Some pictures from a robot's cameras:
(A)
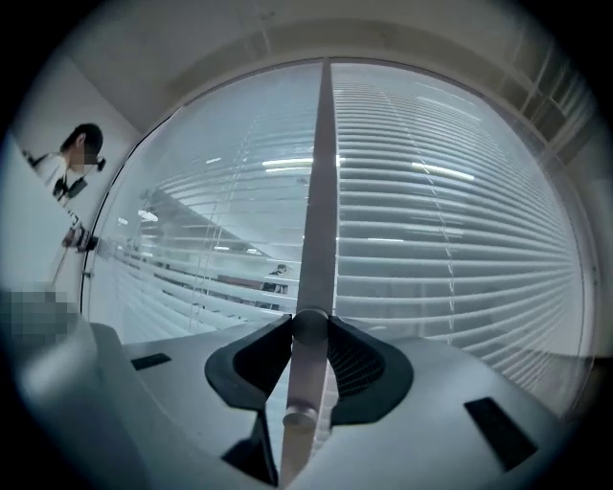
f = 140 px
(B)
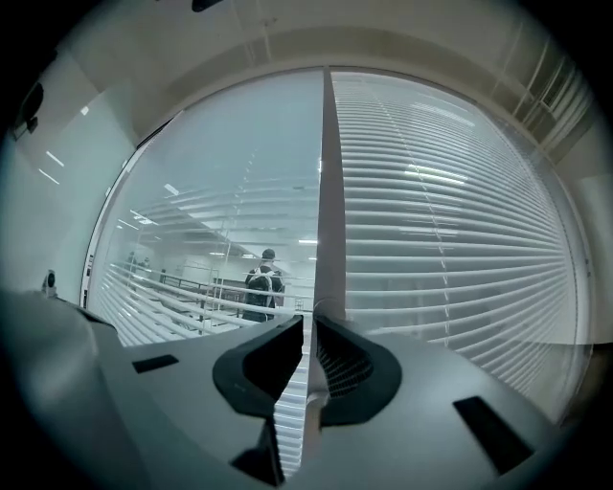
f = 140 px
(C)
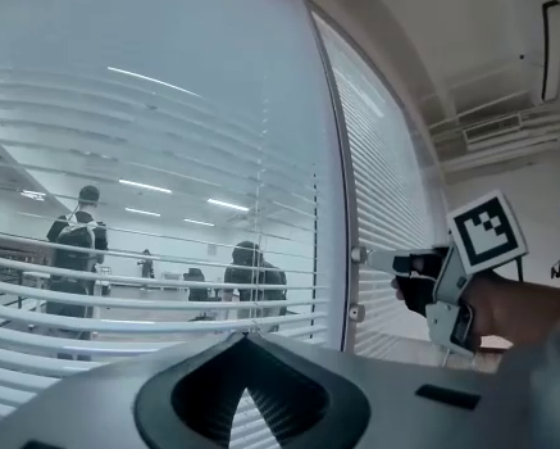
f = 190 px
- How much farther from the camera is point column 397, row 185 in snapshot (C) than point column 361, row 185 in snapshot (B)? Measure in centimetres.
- 44.2 cm.
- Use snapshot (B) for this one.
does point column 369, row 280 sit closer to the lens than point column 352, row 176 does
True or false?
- True.
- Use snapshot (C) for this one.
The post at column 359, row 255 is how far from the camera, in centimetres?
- 32.9 cm.
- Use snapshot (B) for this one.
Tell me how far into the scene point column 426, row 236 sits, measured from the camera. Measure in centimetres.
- 15.1 cm.
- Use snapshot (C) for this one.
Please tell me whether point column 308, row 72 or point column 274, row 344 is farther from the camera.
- Point column 308, row 72.
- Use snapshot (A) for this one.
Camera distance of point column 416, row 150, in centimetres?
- 17.1 cm.
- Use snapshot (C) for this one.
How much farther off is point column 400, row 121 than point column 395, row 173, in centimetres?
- 30.5 cm.
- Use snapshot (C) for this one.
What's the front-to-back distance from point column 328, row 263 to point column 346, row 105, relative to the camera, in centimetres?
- 17.0 cm.
